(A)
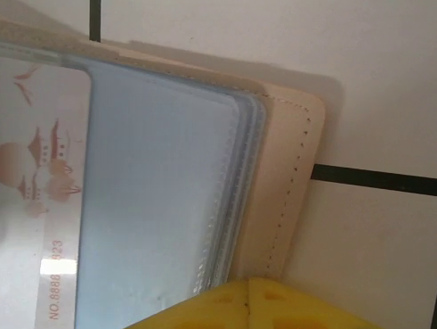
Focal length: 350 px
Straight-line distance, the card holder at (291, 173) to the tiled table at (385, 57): 3.4 cm.
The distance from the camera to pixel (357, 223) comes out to 8.2 cm.
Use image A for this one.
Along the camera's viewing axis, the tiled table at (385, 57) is 7.6 cm out.
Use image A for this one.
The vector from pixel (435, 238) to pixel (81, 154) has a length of 9.2 cm.
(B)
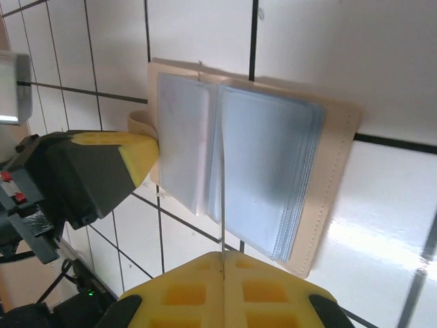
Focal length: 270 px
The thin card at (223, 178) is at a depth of 18.0 cm.
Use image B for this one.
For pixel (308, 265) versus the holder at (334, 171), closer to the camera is the holder at (334, 171).
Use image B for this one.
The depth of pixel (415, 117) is 10.8 cm.
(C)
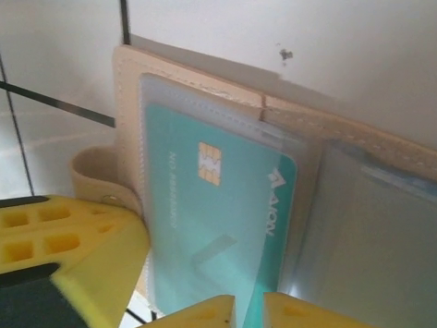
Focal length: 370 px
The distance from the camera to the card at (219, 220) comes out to 10.5 cm.
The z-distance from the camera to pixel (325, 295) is 9.0 cm.
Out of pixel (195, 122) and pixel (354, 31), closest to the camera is pixel (354, 31).
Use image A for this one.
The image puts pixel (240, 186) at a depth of 8.8 cm.
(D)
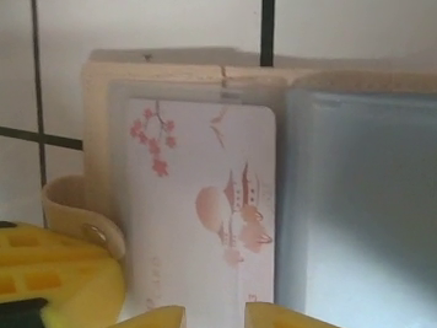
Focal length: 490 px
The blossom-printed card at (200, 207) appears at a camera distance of 13.5 cm.
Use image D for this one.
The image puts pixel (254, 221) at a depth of 12.7 cm.
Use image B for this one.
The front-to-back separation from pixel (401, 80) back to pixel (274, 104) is 3.5 cm.
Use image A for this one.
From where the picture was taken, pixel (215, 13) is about 8.9 cm away.
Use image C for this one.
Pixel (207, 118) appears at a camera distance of 9.9 cm.
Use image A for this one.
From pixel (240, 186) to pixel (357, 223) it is 3.0 cm.
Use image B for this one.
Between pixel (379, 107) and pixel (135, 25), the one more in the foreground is pixel (379, 107).
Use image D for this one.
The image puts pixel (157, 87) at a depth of 14.7 cm.
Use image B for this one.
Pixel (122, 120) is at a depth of 26.5 cm.
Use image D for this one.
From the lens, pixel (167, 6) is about 14.0 cm away.
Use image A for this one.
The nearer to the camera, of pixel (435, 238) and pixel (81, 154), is pixel (435, 238).
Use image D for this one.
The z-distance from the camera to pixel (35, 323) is 12.4 cm.
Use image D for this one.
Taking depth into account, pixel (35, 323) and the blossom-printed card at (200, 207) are 5.2 cm apart.
